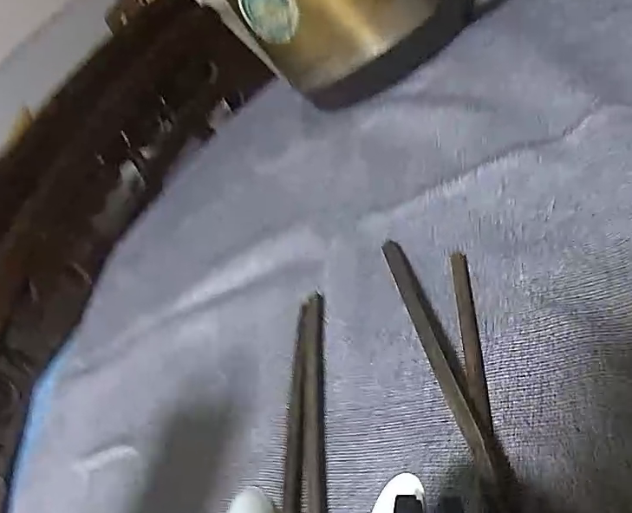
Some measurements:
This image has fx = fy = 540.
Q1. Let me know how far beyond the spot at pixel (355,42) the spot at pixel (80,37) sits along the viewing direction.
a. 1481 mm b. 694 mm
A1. a

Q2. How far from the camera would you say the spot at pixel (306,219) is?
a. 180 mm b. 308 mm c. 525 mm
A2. b

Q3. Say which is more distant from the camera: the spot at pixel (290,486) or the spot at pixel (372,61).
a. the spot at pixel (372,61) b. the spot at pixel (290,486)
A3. a

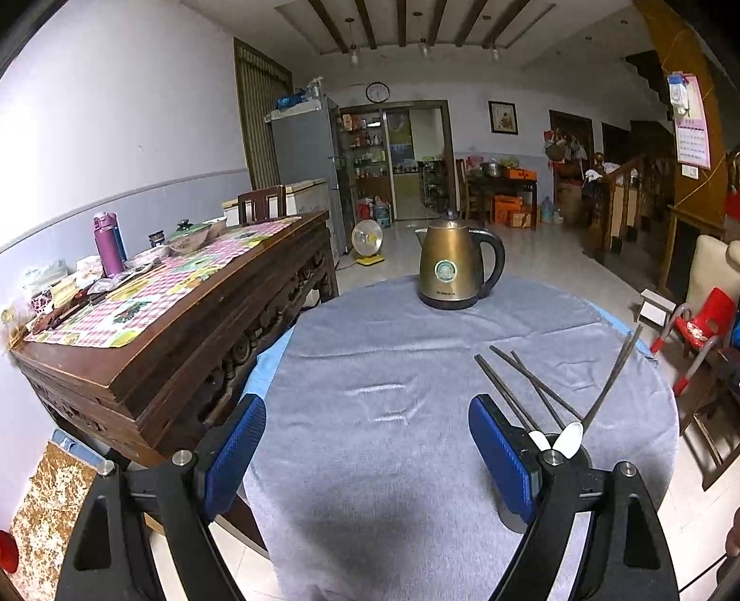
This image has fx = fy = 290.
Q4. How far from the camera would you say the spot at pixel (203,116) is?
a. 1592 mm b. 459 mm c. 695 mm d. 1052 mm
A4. a

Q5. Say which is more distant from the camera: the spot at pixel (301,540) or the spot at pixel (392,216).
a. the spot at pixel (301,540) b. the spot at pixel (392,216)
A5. b

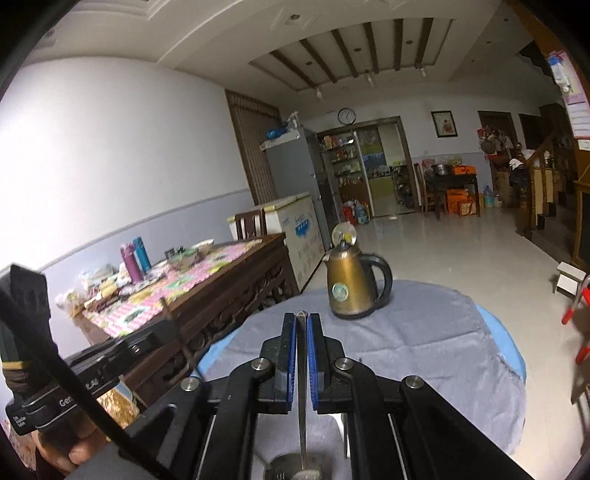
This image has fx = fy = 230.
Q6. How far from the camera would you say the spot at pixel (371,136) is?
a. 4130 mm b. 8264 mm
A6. a

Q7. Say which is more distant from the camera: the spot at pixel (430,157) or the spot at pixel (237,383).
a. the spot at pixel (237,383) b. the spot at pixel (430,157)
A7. b

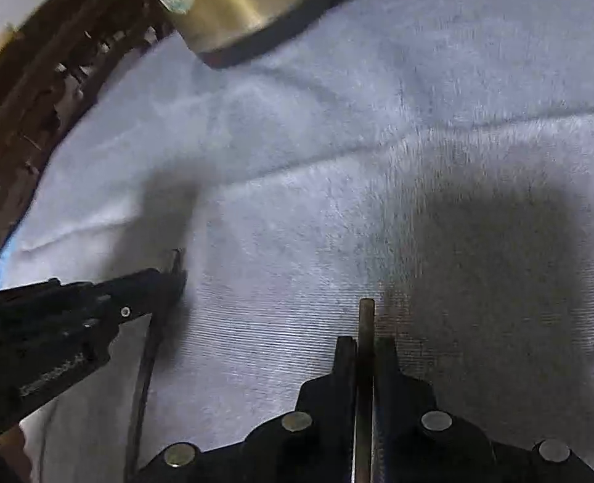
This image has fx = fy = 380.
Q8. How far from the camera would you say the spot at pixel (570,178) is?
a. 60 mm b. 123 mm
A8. b

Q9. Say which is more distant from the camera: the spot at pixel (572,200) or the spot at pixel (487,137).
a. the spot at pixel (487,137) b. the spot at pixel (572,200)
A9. a

